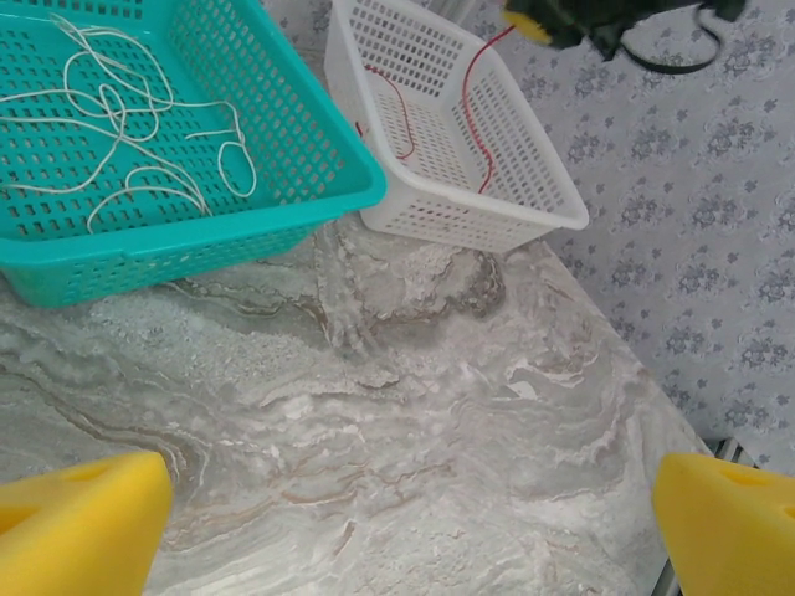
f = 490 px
### Looking down from my wrist, is the teal basket located at x=249, y=230 off to my left? Answer yes or no.
Yes

